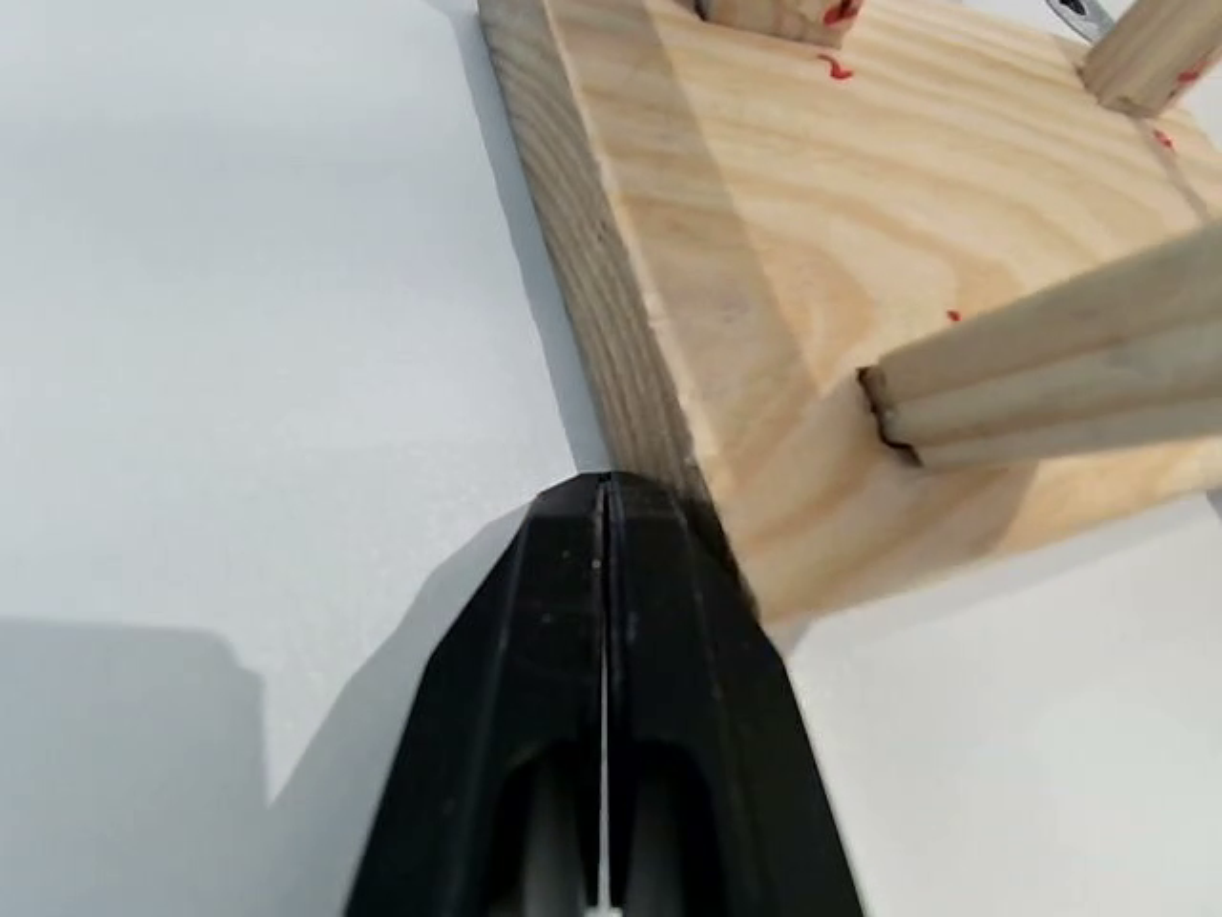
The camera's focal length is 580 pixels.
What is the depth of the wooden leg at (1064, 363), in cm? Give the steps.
True span ≈ 2.1 cm
Edges: (1037, 292), (1098, 449)
Span in the image = sqrt((1098 - 1037)^2 + (449 - 292)^2) = 168 px
Depth = focal length * true span / span in the image = 580 * 2.1 / 168 = 7.2 cm
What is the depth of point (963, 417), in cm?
8.5
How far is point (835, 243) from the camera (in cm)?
11.5
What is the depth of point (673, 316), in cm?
9.4
